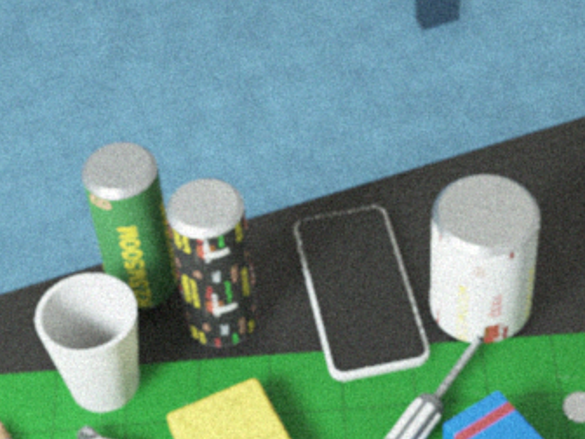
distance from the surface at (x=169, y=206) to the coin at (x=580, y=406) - 322 mm
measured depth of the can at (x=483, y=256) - 1034 mm
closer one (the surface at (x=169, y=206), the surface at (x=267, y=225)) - the surface at (x=169, y=206)
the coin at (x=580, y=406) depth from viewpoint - 1072 mm
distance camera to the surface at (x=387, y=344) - 1110 mm
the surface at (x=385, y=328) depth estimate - 1119 mm
